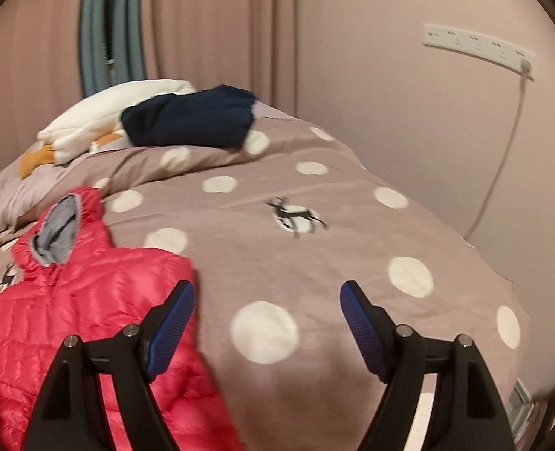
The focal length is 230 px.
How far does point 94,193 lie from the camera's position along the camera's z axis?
333 mm

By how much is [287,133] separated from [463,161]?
57.0 centimetres

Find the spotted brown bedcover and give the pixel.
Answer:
(307,241)

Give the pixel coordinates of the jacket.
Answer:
(83,332)

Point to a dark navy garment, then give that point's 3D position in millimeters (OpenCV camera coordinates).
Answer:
(190,116), at (-190, -240, 445)

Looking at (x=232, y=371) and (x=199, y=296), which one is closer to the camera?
(x=232, y=371)

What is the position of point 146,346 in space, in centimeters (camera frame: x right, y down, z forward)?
(-4.4, 4.2, 6.2)

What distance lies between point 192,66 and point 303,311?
125.7 centimetres

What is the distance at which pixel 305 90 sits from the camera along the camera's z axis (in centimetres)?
119.7

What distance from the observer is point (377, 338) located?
7.1 centimetres

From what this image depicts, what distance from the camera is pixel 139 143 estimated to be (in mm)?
448

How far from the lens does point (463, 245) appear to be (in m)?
0.288

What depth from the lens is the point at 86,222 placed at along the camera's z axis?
0.295 metres

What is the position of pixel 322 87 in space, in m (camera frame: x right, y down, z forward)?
(0.245, -0.727, 1.051)

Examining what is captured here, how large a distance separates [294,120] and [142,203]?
46.2 centimetres

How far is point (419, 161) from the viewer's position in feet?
2.317

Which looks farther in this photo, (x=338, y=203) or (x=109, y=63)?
(x=109, y=63)

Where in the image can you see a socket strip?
(477, 49)

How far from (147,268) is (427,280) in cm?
33.3

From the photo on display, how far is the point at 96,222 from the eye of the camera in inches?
11.65

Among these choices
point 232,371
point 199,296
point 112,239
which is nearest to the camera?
point 232,371
